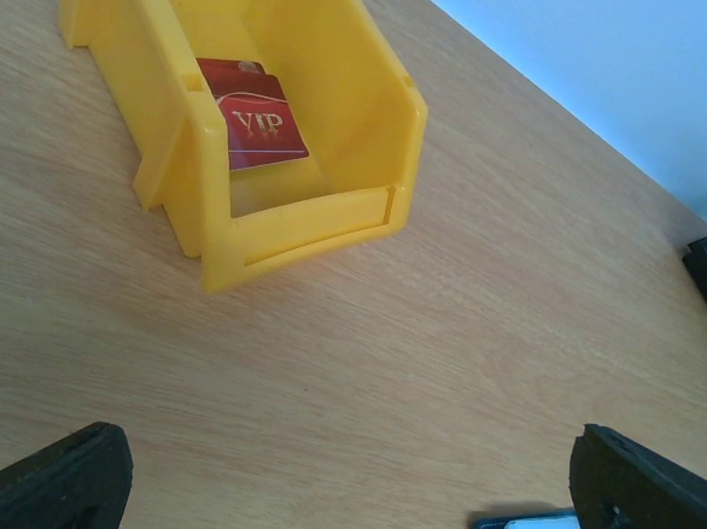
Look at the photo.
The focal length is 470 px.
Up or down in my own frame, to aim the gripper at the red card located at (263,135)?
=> up
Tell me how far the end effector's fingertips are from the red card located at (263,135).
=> about 20.4 cm
